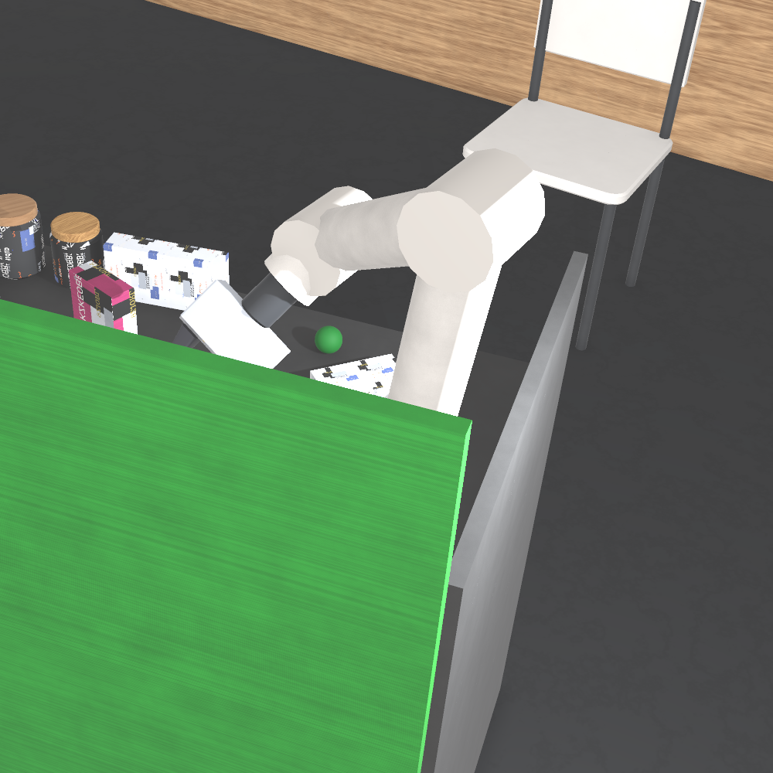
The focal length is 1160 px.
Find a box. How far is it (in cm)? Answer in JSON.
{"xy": [164, 269], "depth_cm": 171.2}
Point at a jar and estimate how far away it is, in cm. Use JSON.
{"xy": [75, 243], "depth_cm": 172.4}
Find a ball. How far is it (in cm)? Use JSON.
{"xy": [328, 339], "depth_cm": 166.0}
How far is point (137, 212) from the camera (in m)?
3.464
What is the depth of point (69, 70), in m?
4.251
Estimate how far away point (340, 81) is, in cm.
434.3
